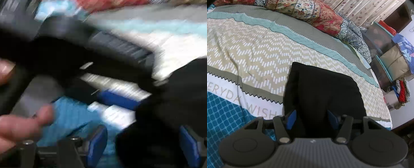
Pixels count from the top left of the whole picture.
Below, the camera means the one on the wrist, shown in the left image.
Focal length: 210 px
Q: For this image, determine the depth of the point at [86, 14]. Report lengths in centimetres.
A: That's 93.2 centimetres.
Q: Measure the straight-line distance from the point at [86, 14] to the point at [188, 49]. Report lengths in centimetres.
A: Looks like 62.3 centimetres.
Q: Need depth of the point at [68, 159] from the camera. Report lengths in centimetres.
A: 7.8 centimetres or so.
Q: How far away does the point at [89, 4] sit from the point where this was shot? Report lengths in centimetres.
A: About 90.8 centimetres from the camera.
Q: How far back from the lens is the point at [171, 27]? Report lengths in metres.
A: That's 0.547 metres.
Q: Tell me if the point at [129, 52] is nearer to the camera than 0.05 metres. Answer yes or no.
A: No.
